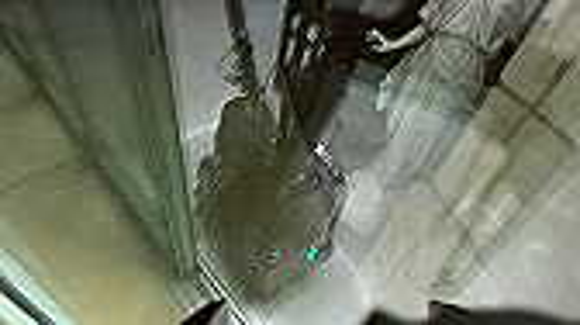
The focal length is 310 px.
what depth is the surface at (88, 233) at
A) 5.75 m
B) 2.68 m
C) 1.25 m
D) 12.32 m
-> C
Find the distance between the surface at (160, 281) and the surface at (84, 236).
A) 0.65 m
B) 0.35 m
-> B
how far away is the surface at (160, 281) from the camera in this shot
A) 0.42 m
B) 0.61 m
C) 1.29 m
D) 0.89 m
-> C
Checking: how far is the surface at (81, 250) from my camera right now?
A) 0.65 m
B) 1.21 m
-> B
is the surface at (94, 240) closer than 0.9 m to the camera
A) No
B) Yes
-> A
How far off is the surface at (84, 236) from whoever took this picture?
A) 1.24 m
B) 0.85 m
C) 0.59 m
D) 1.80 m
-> A
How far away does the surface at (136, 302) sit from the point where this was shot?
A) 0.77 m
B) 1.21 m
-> B
